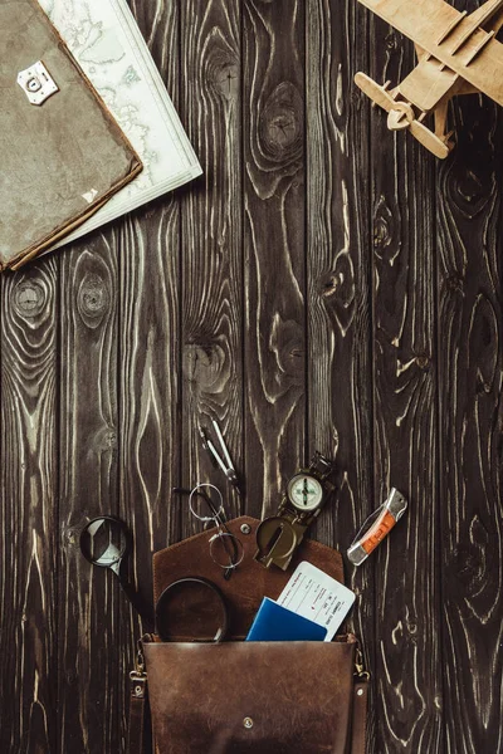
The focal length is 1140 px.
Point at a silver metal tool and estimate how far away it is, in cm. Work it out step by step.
Position in the image: (216, 456)
Endpoints: (200, 425), (240, 493)
Size in the image = sqrt((240 - 200)**2 + (493 - 425)**2) = 79 px
Physical size ~ 9.7 cm
Distance = focal length * physical size / size in the image = 1140 * 9.7 / 79 = 140.0 cm
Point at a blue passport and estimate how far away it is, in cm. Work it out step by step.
Position in the image: (283, 625)
Endpoints: (254, 620), (326, 632)
Size in the image = sqrt((326 - 254)**2 + (632 - 620)**2) = 73 px
Physical size ~ 8.8 cm
Distance = focal length * physical size / size in the image = 1140 * 8.8 / 73 = 137.4 cm
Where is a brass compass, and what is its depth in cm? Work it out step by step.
Position in the image: (294, 513)
Endpoints: (264, 566), (327, 459)
Size in the image = sqrt((327 - 264)**2 + (566 - 459)**2) = 124 px
Physical size ~ 15.1 cm
Distance = focal length * physical size / size in the image = 1140 * 15.1 / 124 = 138.8 cm
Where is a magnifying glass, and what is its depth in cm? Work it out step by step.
Position in the image: (113, 556)
Endpoints: (93, 519), (150, 628)
Size in the image = sqrt((150 - 93)**2 + (628 - 519)**2) = 123 px
Physical size ~ 15.2 cm
Distance = focal length * physical size / size in the image = 1140 * 15.2 / 123 = 140.9 cm
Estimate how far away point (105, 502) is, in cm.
142.3
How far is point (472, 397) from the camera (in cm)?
140.1
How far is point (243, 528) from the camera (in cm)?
140.0
